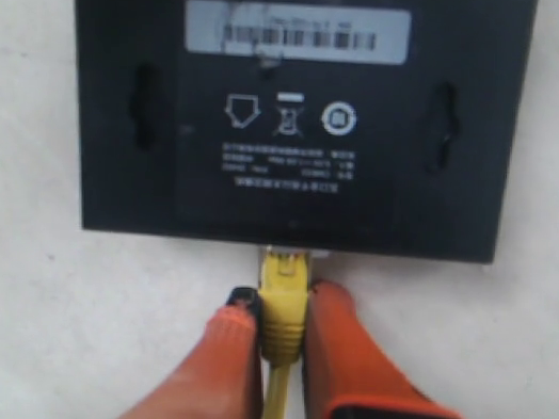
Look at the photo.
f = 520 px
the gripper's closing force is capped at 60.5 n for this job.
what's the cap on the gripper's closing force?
60.5 n

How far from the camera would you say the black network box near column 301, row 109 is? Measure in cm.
roughly 9.5 cm

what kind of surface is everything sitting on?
it's a plain, light-coloured surface, whitish or pale grey.

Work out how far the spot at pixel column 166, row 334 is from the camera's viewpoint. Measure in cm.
roughly 14.1 cm

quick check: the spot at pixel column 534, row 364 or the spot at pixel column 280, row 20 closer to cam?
the spot at pixel column 280, row 20

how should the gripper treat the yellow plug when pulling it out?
hold it by the plug body rather than the wire, and pull it straight out gently.

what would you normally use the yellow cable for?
it's normally used to connect a device to a network or another device.

